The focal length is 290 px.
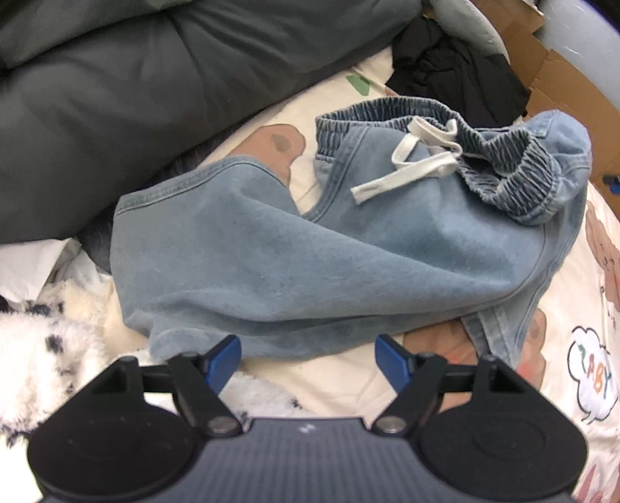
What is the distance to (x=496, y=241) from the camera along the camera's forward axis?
21.0cm

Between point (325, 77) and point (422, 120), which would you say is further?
point (325, 77)

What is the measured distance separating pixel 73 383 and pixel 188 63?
29.1cm

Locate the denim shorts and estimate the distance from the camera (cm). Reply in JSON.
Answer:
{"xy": [310, 248], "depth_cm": 19.5}

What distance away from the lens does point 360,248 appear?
0.650 feet

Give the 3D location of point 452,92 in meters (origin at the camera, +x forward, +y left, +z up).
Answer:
(0.347, -0.227, 0.285)

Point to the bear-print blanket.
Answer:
(593, 348)

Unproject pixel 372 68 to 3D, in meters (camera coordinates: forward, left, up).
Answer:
(0.375, -0.103, 0.333)

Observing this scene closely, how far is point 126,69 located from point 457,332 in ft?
1.285

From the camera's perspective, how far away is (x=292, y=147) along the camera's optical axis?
1.036 ft

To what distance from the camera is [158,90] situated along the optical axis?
0.649 ft

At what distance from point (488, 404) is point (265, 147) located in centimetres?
32.6

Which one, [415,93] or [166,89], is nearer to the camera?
[166,89]

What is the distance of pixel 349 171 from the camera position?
24.9 centimetres

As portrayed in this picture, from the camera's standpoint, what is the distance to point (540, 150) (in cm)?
17.1

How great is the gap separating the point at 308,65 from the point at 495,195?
0.286m

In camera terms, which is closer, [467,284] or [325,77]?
[467,284]

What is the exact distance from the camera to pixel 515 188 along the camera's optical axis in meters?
0.203

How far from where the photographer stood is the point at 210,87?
0.781 ft
